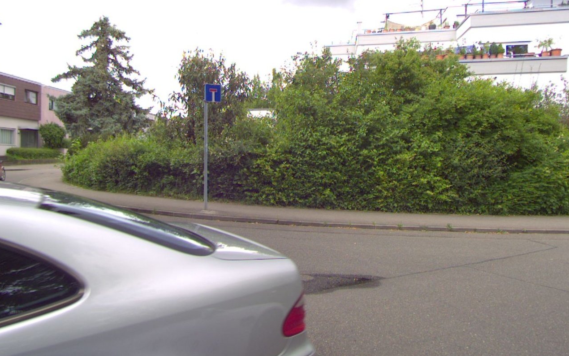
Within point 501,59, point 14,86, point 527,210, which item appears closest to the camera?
point 527,210

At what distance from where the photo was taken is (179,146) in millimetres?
14509

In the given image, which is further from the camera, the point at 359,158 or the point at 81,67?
the point at 81,67

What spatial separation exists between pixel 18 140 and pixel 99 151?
2599cm

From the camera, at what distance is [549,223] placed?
10254 millimetres

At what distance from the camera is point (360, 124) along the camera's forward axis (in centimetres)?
1135

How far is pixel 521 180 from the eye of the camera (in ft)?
40.5

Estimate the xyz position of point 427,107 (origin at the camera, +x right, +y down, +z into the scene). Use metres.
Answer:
(3.64, -1.75, 11.84)

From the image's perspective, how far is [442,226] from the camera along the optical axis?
962 centimetres

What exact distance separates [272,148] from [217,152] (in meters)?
1.60

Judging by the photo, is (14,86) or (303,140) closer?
(303,140)

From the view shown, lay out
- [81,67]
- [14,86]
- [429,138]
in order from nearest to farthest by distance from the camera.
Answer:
[429,138]
[81,67]
[14,86]

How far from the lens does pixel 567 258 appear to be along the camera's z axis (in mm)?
7318

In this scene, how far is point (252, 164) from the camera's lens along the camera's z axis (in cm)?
1189

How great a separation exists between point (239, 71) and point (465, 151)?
701cm

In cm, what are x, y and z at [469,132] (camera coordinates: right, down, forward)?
(466, -113, 1189)

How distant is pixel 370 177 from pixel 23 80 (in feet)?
114

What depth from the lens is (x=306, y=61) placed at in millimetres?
13291

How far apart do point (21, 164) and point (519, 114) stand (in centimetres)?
2970

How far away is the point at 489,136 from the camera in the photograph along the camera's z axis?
11872mm

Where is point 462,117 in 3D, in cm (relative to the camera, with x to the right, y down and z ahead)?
(451, -152, 1189)

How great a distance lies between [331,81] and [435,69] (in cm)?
363

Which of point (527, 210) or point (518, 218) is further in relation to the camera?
point (527, 210)
